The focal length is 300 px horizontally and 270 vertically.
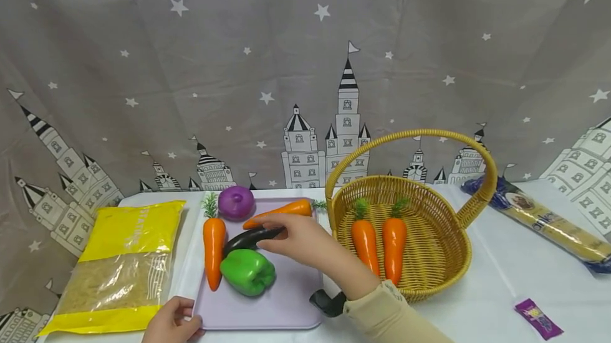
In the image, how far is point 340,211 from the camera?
1.997 feet

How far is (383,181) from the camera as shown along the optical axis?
25.22 inches

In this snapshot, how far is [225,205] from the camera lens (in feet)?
2.014

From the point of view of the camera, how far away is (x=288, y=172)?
682 mm

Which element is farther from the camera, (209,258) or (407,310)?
(209,258)

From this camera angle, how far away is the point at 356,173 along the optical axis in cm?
70.2

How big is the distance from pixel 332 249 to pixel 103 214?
51.3cm

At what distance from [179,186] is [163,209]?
108 mm

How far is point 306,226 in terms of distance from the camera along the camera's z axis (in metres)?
0.393

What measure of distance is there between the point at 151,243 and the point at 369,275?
0.408m

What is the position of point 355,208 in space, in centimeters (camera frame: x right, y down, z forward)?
(10.7, 8.9, 64.3)

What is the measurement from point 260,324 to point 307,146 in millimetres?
380

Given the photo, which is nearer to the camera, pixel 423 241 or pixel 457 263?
pixel 457 263

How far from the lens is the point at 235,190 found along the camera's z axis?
61.9 cm

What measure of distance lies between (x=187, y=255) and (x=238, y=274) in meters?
0.152

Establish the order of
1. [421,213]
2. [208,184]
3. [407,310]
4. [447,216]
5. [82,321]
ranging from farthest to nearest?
[208,184]
[421,213]
[447,216]
[82,321]
[407,310]

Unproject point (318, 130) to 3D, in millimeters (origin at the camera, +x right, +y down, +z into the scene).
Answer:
(25, -91, 618)

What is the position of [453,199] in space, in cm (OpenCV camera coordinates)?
(32.8, 7.1, 68.6)

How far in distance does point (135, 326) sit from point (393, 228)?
475 millimetres

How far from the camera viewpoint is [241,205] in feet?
2.007

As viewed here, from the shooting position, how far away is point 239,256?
1.620ft

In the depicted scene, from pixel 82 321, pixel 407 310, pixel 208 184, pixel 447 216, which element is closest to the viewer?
pixel 407 310

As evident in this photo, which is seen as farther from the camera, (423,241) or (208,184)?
(208,184)
